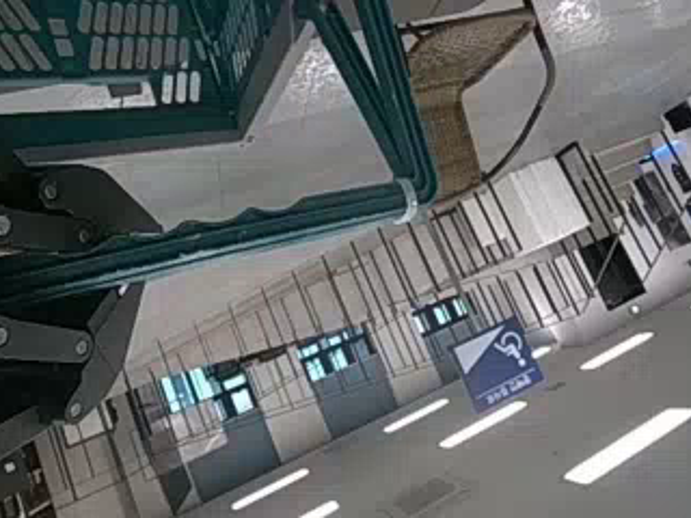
> Tell me the distance between the camera and pixel x=687, y=117. A rough figure will do.
roughly 5.2 m
> Guess how far pixel x=560, y=199 is from the lens. A rough figure will do.
roughly 4.9 m
> Which is closer: pixel x=616, y=44, pixel x=527, y=374?
pixel x=616, y=44
> How far is pixel x=616, y=44 away from pixel x=445, y=76? A rough figure will do.
roughly 2.1 m
> i need the depth for pixel x=625, y=275
A rough figure will do.
roughly 6.1 m
